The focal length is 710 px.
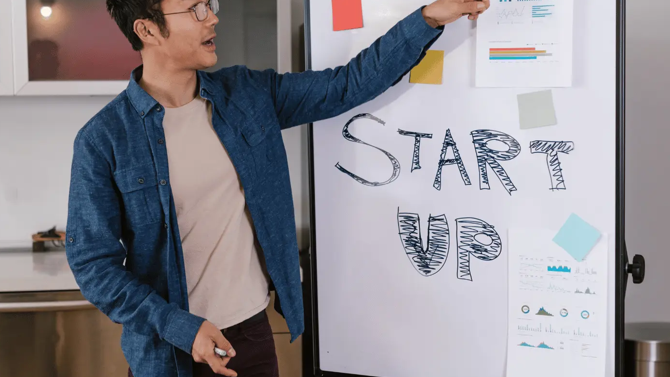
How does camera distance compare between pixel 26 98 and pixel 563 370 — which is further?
pixel 26 98

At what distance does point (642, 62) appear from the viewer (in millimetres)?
2604

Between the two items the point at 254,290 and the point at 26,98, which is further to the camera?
the point at 26,98

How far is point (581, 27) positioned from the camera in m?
1.33

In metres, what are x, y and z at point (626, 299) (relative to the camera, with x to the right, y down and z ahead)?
(1.09, 0.42, 2.75)

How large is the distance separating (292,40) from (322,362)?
1.31 meters

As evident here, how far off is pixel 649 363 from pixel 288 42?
4.94ft

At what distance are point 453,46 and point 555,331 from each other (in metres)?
0.59

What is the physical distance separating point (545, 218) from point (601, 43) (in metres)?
0.34

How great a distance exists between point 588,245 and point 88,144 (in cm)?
97

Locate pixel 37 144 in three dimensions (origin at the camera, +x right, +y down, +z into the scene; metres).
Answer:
(-1.07, -0.16, 2.52)

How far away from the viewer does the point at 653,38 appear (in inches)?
102

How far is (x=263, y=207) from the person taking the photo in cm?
145

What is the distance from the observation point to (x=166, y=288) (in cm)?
139

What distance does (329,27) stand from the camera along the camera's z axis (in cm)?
154

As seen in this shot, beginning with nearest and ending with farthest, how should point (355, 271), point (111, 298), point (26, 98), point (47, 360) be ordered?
point (111, 298) → point (355, 271) → point (47, 360) → point (26, 98)

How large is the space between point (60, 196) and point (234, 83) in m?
1.33

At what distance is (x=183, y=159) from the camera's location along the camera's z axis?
1401 millimetres

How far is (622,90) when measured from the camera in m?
1.31

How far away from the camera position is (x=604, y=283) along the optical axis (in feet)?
4.48

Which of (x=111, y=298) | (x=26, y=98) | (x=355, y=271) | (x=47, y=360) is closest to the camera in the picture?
(x=111, y=298)

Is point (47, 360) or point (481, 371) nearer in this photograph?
point (481, 371)

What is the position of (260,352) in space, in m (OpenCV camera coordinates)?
(-0.15, 0.33, 1.46)
